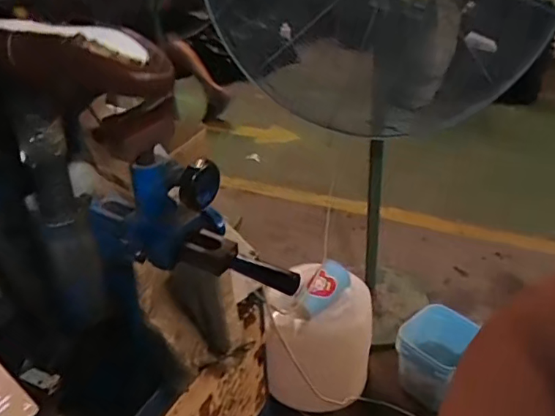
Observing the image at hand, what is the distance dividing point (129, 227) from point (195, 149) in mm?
800

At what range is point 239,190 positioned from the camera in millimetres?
2545

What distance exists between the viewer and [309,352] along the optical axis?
1.372m

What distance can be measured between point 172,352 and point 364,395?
0.878 meters

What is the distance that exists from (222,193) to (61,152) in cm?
186.1

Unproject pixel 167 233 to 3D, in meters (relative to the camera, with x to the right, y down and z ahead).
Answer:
(-0.126, 0.030, 0.615)

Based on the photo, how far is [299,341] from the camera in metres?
1.354

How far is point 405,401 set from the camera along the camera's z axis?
1.591 metres

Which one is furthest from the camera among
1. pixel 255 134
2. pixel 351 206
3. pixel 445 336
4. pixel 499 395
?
pixel 255 134

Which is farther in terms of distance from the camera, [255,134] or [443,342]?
[255,134]

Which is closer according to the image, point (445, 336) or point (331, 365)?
point (331, 365)

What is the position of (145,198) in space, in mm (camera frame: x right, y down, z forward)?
(-148, -10, 605)

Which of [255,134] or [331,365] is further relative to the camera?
[255,134]

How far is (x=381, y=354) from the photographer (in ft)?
5.618

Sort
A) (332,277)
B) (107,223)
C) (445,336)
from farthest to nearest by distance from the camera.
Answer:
(445,336) > (332,277) > (107,223)

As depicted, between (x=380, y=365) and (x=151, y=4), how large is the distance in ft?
4.754

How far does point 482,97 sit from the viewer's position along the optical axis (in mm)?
1193

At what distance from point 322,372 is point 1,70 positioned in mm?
1077

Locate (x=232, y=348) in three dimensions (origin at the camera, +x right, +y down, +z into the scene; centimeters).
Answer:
(-7.8, 24.5, 92.4)

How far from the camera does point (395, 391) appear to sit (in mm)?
1603

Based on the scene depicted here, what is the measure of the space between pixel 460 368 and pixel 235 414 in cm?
79.8

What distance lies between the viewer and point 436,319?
156.6 cm

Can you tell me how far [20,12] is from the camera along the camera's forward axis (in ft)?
2.161
